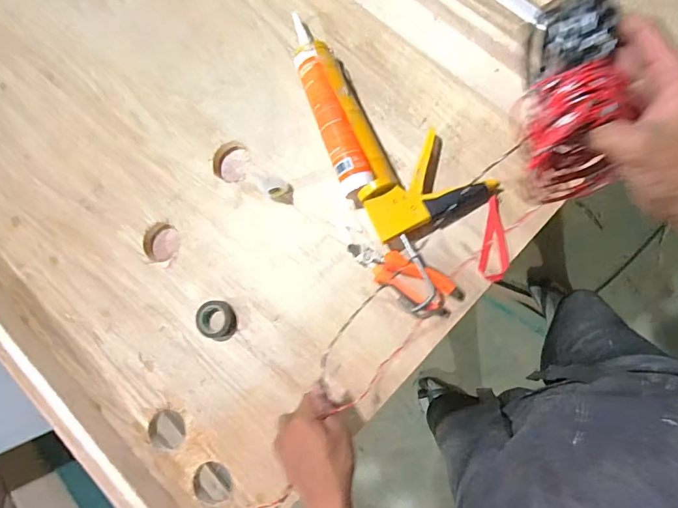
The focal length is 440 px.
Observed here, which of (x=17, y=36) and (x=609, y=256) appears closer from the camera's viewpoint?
(x=17, y=36)

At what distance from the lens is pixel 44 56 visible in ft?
2.574

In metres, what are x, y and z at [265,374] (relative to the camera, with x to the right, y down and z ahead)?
(-0.101, 0.170, 0.633)

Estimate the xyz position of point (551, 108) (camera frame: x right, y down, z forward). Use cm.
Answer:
(14.3, -9.8, 28.1)

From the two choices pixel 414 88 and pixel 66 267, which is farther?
pixel 66 267

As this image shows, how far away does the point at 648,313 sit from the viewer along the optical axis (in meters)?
1.303

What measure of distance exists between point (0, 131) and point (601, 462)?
95.7cm

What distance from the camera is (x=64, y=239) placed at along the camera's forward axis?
28.95 inches

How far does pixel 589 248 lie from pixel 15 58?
4.899 ft

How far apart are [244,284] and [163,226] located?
17.1 cm

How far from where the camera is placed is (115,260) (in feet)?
2.342

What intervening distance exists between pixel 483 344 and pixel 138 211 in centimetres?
111.4

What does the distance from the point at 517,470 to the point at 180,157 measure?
2.010 feet

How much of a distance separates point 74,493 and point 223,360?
134.6 cm

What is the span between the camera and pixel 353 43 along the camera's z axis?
2.139 ft

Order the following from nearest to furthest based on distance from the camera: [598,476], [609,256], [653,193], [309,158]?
[653,193] < [598,476] < [309,158] < [609,256]

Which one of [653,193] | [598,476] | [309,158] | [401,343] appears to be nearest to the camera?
[653,193]

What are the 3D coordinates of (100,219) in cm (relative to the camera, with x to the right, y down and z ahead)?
(-37.1, -5.4, 73.1)

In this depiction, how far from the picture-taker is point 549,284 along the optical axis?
1314 millimetres

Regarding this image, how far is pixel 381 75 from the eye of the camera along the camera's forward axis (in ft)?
2.074

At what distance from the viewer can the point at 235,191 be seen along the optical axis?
0.672 metres

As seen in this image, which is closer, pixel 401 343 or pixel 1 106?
pixel 401 343

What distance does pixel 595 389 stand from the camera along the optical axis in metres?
0.361
